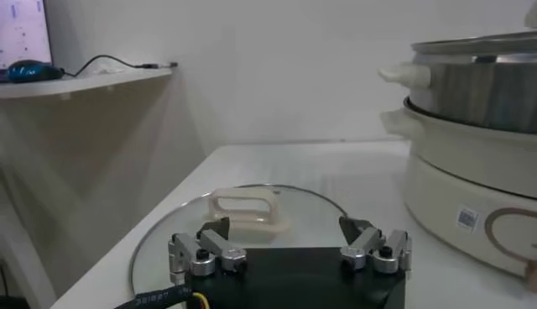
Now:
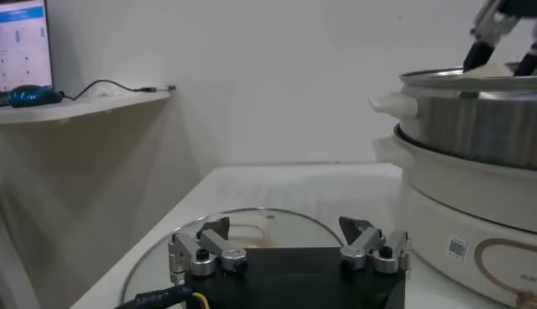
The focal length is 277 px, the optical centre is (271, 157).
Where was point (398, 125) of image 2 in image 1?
[408, 98]
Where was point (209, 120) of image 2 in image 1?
[212, 98]
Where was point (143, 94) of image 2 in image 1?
[144, 71]
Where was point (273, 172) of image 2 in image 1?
[277, 150]
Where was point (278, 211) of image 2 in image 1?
[285, 187]
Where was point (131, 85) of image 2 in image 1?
[132, 61]
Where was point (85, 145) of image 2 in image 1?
[87, 124]
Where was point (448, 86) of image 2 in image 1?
[463, 51]
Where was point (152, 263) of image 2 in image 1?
[159, 236]
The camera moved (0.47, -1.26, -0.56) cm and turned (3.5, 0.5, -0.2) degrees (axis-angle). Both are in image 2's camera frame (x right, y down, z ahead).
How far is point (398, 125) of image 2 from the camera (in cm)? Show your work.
In image 1: (408, 98)
Lens distortion: small
With the camera's turn undone = (408, 98) rotated by (-3.5, -0.5, 0.2) degrees = (404, 116)
Shift in y = 116 - 125 = -9 px, too small to triangulate
Estimated depth: about 35.8 cm
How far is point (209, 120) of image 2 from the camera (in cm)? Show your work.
In image 1: (212, 98)
Lens distortion: small
With the camera's turn undone = (212, 98) rotated by (-3.5, -0.5, 0.2) degrees = (210, 115)
Shift in y = 115 - 120 = -5 px, too small to triangulate
Estimated depth: about 71.6 cm
